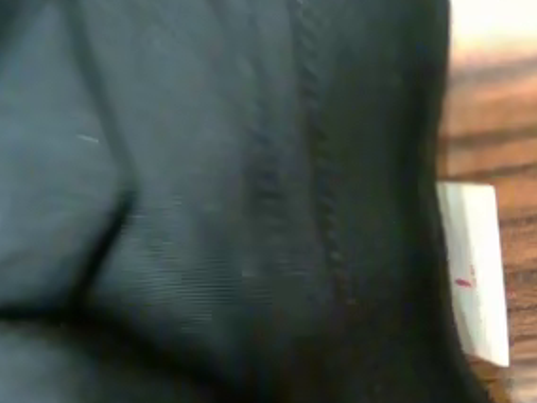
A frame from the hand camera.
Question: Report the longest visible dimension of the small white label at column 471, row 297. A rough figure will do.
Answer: roughly 28 mm

